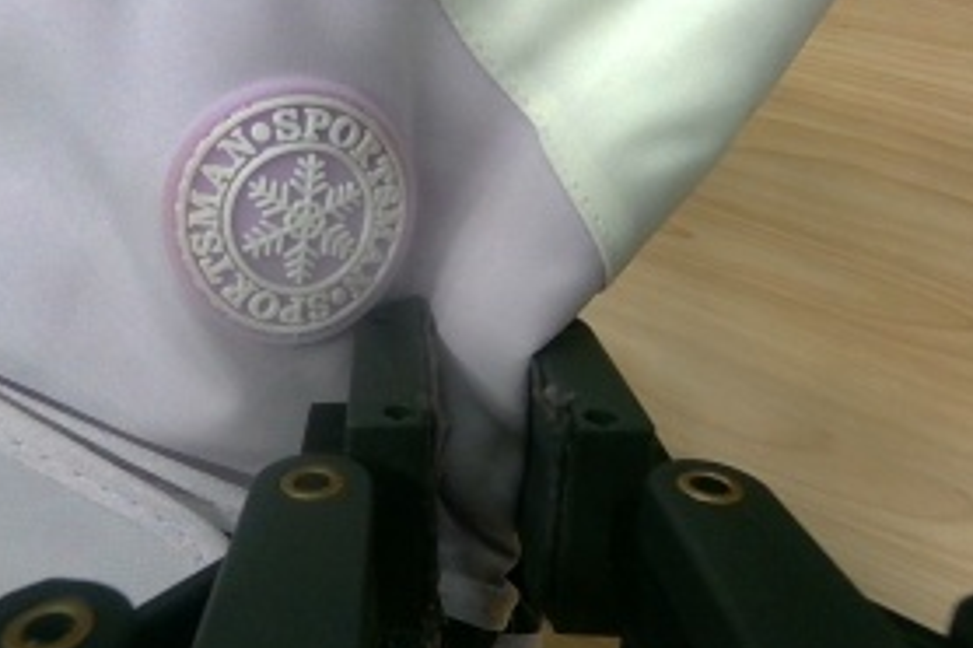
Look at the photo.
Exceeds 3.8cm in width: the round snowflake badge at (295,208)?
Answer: no
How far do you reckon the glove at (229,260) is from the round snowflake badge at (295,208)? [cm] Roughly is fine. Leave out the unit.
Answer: 1
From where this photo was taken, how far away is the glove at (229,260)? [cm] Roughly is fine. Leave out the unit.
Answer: 9
